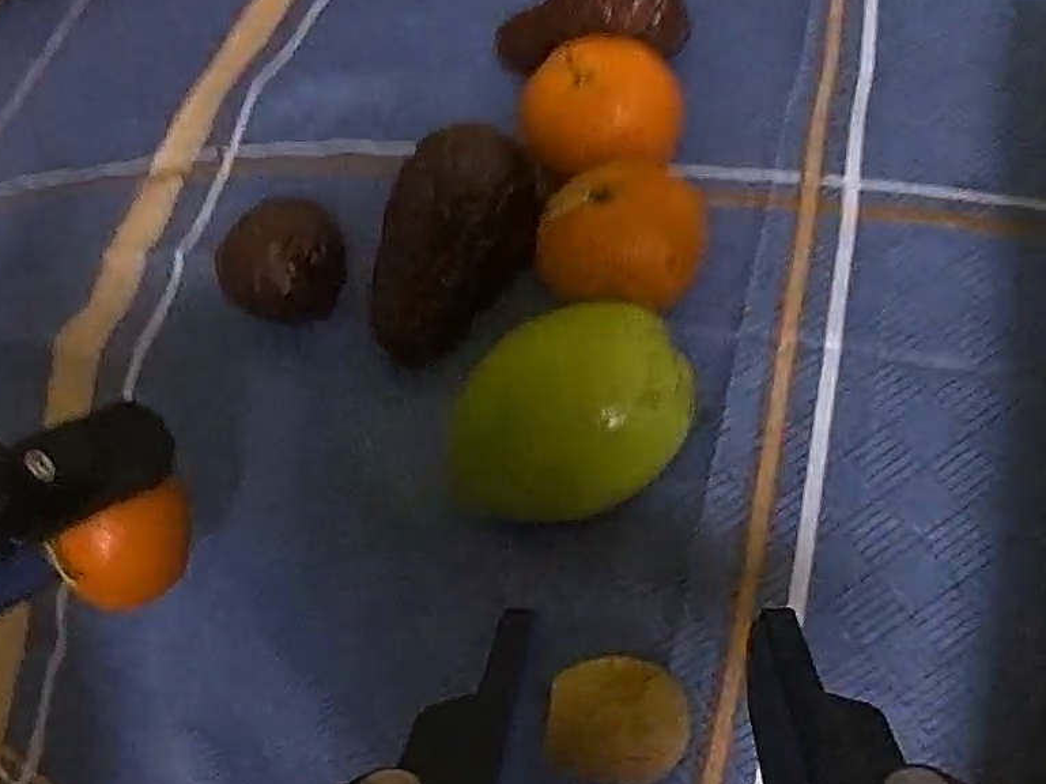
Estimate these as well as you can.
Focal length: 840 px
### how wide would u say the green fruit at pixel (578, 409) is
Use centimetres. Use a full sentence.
Side to side, the width of the green fruit at pixel (578, 409) is about 4.6cm.

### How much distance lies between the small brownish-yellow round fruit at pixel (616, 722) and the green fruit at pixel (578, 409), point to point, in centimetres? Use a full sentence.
From the small brownish-yellow round fruit at pixel (616, 722) to the green fruit at pixel (578, 409) it is 5.6cm.

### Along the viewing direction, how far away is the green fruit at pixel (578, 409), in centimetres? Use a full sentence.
From the viewpoint of this photo, the green fruit at pixel (578, 409) is 14.9cm away.

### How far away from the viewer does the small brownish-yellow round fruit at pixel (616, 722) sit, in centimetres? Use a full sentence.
From where the picture was taken, the small brownish-yellow round fruit at pixel (616, 722) is about 13.7cm away.

